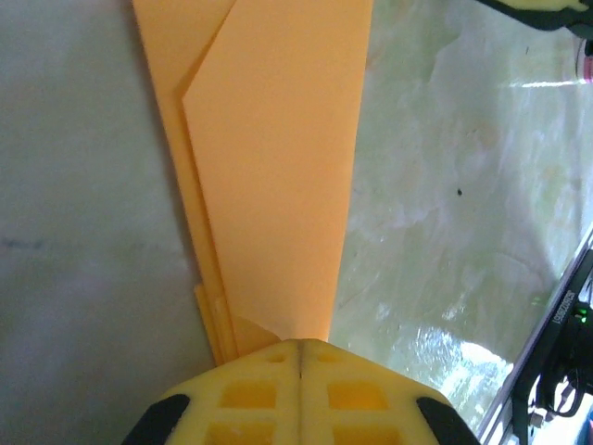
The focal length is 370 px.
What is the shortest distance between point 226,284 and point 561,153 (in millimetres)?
260

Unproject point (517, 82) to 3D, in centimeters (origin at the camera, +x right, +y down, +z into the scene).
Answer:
(10.5, -6.6, 17.1)

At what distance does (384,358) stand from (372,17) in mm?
111

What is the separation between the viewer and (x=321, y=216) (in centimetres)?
9.2

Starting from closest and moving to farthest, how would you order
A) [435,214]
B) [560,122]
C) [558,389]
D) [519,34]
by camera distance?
[435,214] → [519,34] → [560,122] → [558,389]

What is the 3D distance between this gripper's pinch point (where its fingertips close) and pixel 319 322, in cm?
0.6

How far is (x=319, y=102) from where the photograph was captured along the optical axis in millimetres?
85

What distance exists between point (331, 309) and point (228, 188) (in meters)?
0.048

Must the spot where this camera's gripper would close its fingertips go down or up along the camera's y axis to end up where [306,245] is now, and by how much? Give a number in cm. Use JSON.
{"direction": "up", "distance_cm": 2.4}

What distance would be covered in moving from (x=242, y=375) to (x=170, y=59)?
6.0 cm

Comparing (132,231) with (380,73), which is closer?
(132,231)

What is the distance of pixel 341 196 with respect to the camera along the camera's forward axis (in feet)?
0.316

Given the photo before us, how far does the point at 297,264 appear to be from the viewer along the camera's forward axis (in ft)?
0.290

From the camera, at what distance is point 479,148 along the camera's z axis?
15.5 cm

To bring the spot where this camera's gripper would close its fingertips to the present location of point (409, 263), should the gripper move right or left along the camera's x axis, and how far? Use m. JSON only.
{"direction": "right", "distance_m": 0.040}

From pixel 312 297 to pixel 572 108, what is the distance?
250 millimetres

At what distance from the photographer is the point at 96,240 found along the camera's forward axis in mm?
61

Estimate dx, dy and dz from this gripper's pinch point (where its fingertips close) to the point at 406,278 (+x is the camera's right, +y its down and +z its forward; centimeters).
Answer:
(3.9, -0.9, 3.7)

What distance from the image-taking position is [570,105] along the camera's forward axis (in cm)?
23.6

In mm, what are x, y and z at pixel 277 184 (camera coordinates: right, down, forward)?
(-4, -8, 80)

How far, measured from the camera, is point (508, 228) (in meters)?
0.196

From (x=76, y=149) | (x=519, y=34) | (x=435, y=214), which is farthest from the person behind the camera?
(x=519, y=34)

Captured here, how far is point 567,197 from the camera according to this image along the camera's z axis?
0.273 metres

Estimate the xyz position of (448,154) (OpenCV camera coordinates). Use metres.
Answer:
(0.058, -0.026, 0.138)

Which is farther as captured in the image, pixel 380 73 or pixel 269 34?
pixel 380 73

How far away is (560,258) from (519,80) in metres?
0.186

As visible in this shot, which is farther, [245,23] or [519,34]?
[519,34]
